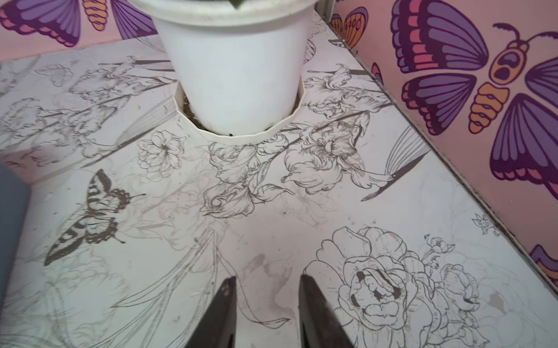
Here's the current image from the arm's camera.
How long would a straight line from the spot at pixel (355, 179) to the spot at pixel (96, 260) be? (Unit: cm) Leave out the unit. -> 25.4
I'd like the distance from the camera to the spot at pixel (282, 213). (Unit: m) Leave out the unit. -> 0.214
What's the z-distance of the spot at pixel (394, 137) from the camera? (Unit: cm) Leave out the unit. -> 26.5
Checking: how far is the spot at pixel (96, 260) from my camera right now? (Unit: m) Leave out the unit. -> 0.185
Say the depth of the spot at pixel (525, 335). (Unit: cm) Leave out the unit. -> 17.9
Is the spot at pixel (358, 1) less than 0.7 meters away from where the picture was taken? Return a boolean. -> True
